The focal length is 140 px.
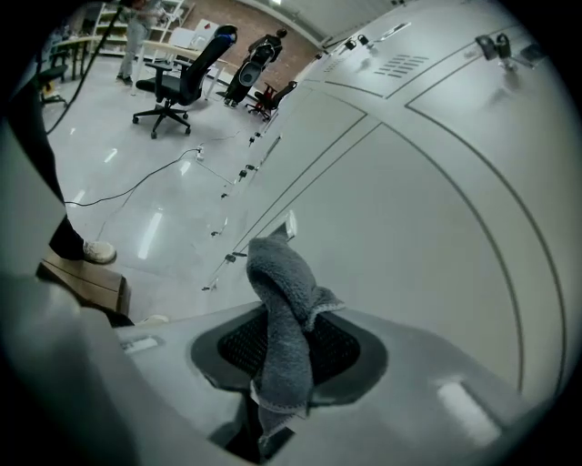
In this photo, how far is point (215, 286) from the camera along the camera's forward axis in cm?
47.1

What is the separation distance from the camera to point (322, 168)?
0.495 ft

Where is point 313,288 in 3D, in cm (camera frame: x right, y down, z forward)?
(1.7, 4.0, 9.4)

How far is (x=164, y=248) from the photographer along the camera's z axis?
2.029 feet

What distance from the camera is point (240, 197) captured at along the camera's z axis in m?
0.492

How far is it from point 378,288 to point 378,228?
4.0 cm

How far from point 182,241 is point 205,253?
16.4cm

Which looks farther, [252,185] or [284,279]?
[252,185]

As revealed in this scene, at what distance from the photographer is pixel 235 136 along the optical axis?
5.198 ft

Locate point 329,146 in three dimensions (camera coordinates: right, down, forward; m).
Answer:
(0.049, -0.108, 0.150)

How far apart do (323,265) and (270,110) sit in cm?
398.8

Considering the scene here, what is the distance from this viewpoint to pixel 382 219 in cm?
8.5

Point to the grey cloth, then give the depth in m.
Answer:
[284,319], 0.084 m

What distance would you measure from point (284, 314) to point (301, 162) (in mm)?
198

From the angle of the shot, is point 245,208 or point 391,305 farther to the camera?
point 245,208

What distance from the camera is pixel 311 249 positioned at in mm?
134

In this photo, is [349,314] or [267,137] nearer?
[349,314]

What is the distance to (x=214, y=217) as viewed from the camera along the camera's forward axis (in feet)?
3.018
